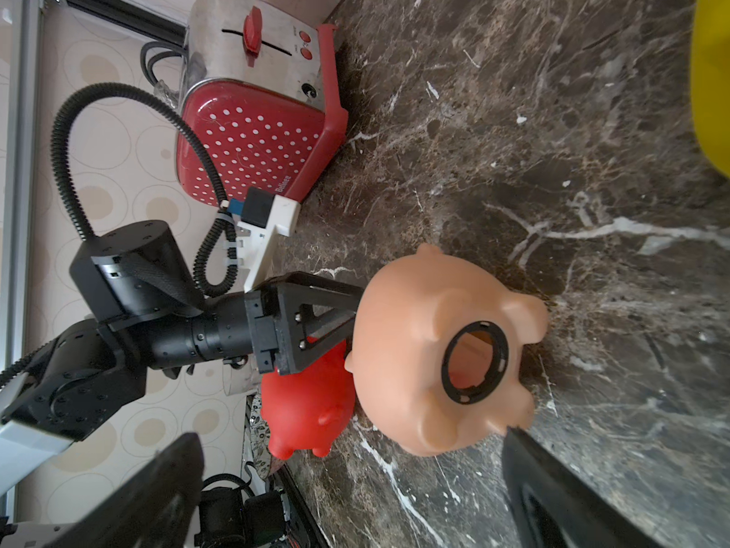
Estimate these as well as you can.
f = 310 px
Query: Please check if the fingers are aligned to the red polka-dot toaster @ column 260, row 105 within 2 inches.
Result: no
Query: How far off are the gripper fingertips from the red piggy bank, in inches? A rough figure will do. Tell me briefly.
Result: Looks like 9 inches.
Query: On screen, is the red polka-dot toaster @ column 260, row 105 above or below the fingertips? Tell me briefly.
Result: In the picture, the red polka-dot toaster @ column 260, row 105 is above the fingertips.
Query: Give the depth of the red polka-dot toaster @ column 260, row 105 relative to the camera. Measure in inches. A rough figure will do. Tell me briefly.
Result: 14 inches.
